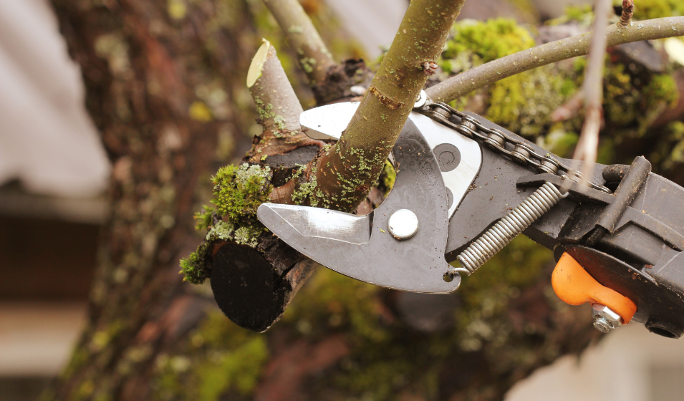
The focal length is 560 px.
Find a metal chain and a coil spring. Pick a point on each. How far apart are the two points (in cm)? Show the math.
Metal chain: pixel (502, 142), depth ≈ 25.0 cm
Coil spring: pixel (508, 228), depth ≈ 23.2 cm
Offset in the image plane ≈ 3.7 cm
Depth offset = 25.0 - 23.2 = 1.8 cm
Straight-line distance = √(offset in the image plane² + depth offset²) = √(3.7² + 1.8²) = 4.1 cm
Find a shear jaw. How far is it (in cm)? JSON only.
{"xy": [399, 216], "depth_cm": 23.2}
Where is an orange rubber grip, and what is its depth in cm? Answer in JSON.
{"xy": [587, 288], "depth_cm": 23.6}
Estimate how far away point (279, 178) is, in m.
0.257
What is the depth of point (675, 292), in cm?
21.8
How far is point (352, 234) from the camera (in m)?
0.231
